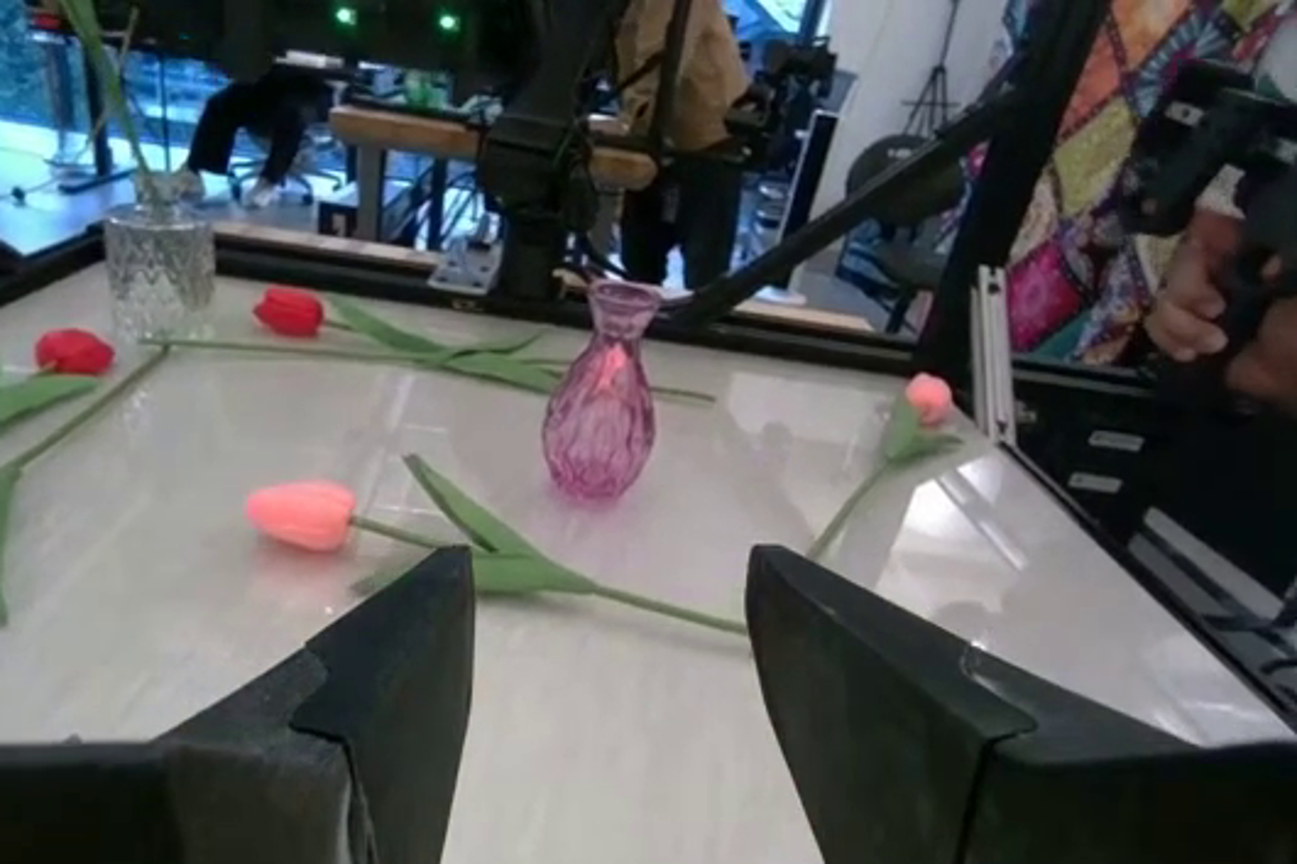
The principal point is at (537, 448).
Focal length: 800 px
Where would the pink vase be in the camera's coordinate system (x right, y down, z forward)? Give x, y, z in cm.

3.0, -1.1, 40.4

